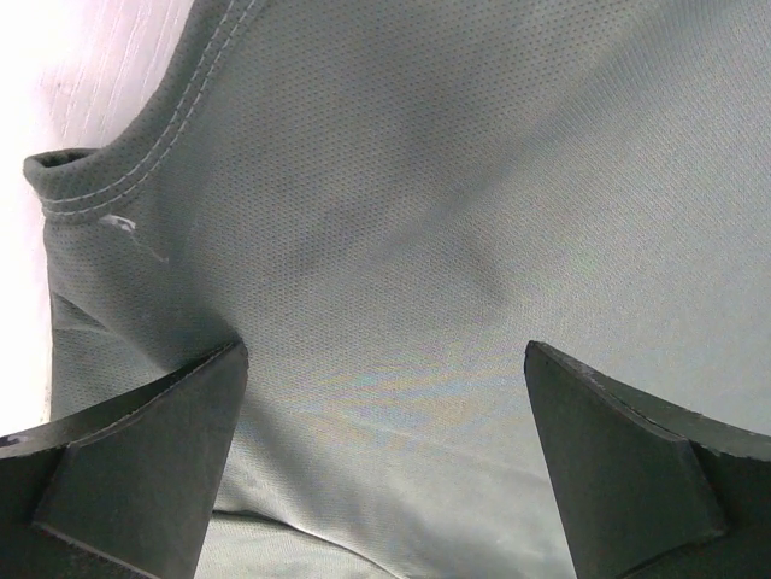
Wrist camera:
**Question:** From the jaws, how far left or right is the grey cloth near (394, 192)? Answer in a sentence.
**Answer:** The sideways correction needed to align the end effector with the grey cloth is 5 millimetres to the right.

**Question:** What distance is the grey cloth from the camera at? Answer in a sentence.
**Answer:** The range from the camera to the grey cloth is 128 millimetres.

